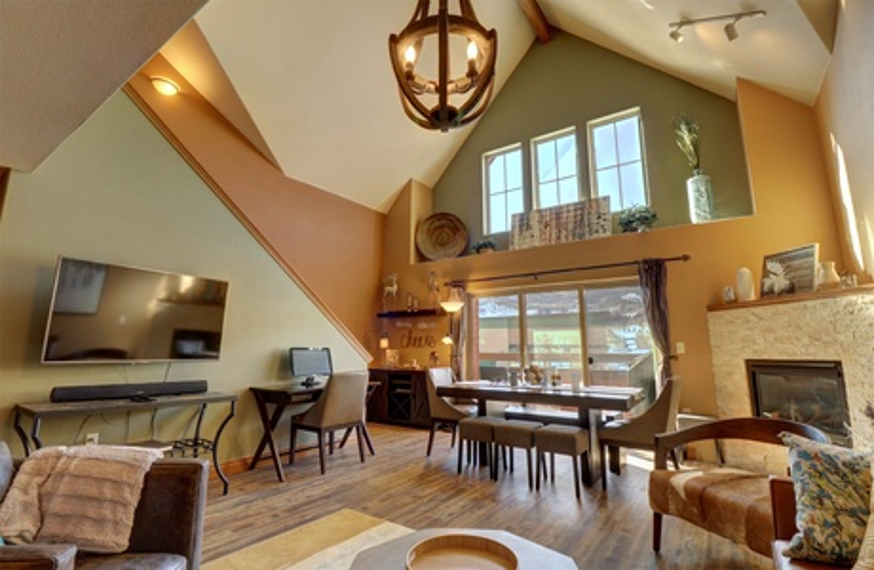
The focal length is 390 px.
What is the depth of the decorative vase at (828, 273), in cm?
337.1
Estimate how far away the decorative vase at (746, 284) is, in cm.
399.8
